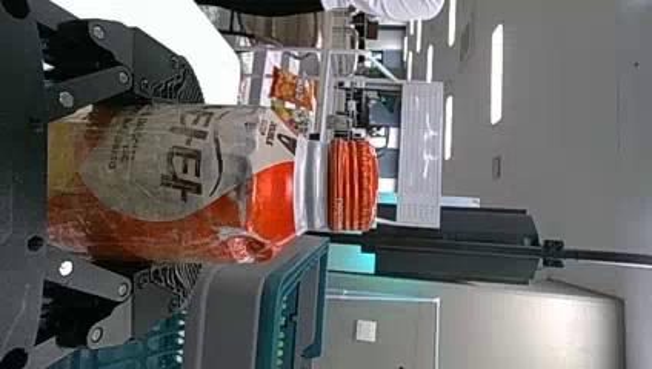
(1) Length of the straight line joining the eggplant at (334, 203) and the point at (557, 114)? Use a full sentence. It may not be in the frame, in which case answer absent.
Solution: absent
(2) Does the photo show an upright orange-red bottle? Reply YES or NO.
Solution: YES
